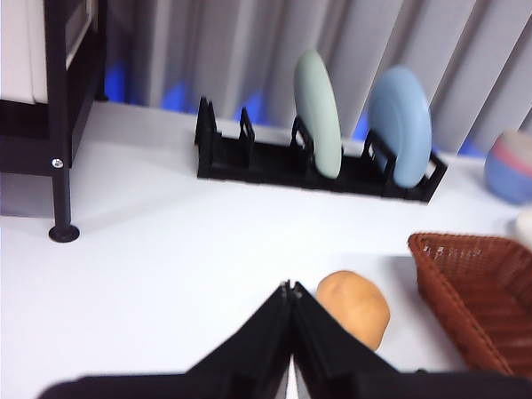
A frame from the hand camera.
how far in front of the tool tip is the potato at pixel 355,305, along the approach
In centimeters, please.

19.6 centimeters.

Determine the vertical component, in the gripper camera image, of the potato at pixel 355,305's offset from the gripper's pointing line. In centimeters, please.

Down 13.2 centimeters.

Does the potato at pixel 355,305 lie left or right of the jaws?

Right.

